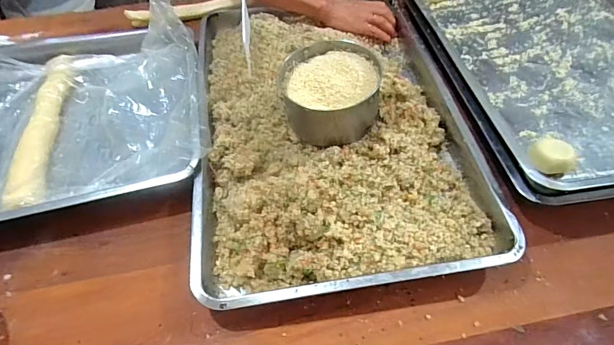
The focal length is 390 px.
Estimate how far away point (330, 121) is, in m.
0.527
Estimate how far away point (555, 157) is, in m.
0.504
